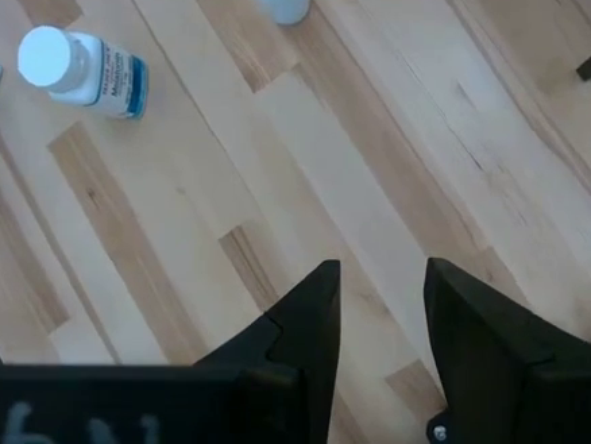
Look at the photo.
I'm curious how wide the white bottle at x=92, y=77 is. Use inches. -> 1.9 inches
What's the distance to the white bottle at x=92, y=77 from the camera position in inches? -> 11.7 inches
